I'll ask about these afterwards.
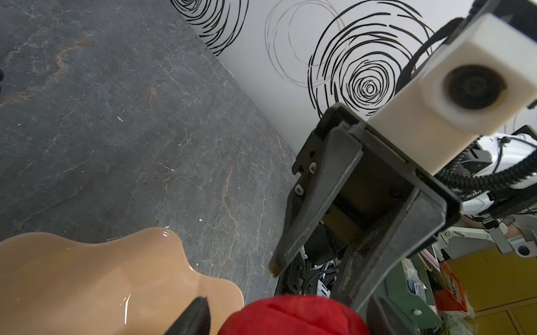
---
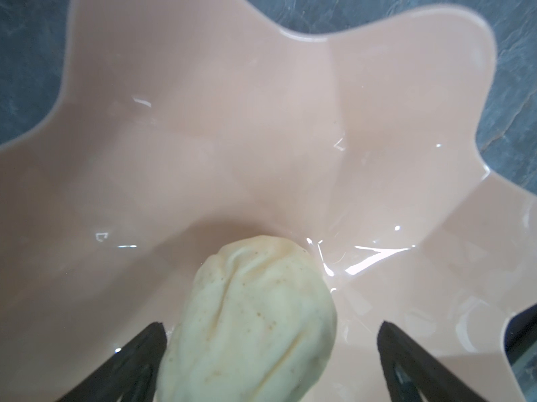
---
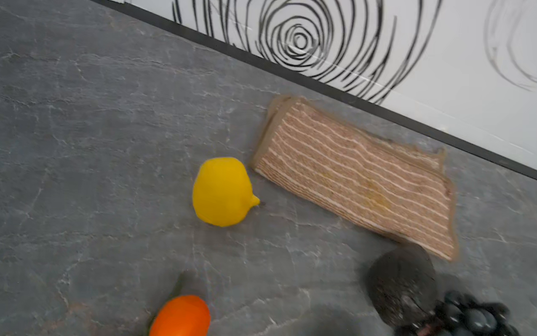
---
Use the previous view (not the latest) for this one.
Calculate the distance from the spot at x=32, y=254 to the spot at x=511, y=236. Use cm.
About 20 cm.
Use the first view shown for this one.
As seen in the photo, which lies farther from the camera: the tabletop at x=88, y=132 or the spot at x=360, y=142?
The tabletop at x=88, y=132.
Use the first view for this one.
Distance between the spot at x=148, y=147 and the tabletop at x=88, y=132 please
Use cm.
About 7 cm.
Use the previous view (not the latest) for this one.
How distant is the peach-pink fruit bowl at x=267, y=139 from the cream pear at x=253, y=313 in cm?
About 6 cm.
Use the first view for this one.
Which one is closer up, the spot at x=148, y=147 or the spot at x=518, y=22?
The spot at x=518, y=22.
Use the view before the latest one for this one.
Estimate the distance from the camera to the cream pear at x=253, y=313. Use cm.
About 7 cm.
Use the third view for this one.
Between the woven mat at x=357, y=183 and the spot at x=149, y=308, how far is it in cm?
About 23 cm.
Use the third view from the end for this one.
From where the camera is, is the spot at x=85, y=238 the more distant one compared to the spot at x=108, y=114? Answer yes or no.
No.
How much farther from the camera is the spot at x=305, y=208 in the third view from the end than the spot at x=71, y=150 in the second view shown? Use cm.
4 cm.
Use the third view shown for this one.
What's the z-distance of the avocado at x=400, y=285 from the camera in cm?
About 23 cm.
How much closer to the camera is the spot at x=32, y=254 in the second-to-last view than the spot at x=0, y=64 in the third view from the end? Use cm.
20 cm.
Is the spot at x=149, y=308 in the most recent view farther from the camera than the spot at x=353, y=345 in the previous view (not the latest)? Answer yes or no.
Yes.
